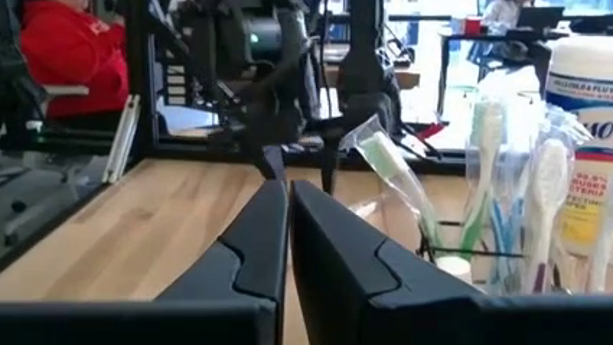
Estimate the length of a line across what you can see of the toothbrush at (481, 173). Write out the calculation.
Physical size ≈ 8.9 cm
Endpoints: (474, 244), (490, 102)
Size in pixels = √((490 - 474)² + (244 - 102)²) = 143 px
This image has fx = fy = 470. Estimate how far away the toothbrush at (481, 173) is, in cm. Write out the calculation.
Depth = focal length · physical size / size in pixels = 470 · 8.9 / 143 = 29.3 cm
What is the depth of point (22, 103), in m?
0.809
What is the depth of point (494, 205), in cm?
28.6
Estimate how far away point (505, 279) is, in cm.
28.2
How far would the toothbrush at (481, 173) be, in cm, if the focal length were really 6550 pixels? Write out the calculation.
Depth = focal length · physical size / size in pixels = 6550 · 8.9 / 143 = 407.7 cm
